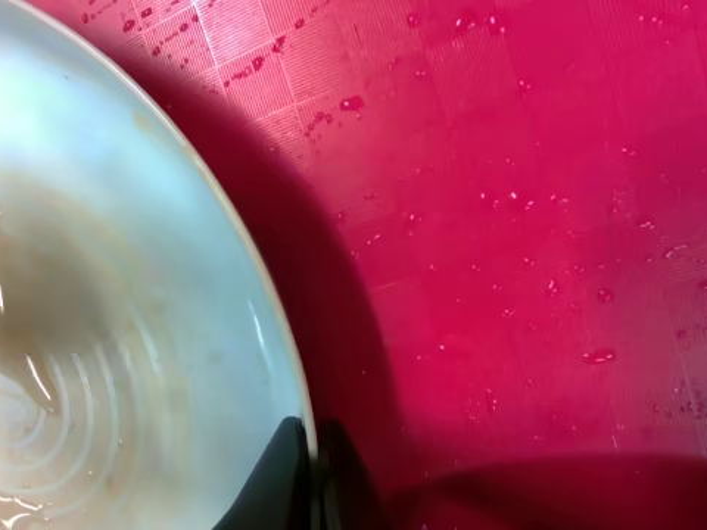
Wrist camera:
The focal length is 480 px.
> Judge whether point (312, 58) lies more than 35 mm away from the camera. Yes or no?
Yes.
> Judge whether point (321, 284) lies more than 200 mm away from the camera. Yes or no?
No.
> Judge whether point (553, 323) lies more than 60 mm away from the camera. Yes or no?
Yes.
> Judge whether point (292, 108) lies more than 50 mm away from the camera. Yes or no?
Yes.
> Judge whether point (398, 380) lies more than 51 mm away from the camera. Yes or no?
Yes.
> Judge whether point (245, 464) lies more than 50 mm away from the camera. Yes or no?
Yes.
